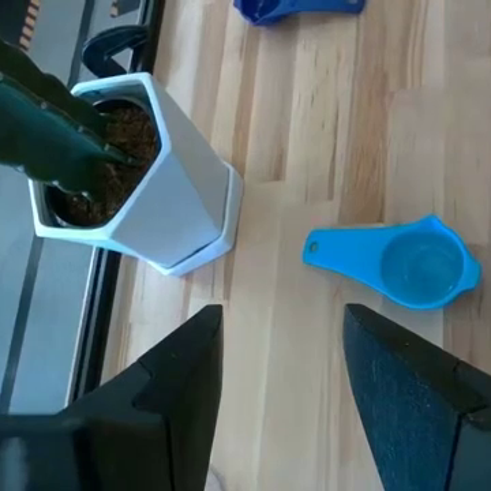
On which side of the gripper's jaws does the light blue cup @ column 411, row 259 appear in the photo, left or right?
right
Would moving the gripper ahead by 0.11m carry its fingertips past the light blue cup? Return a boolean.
false
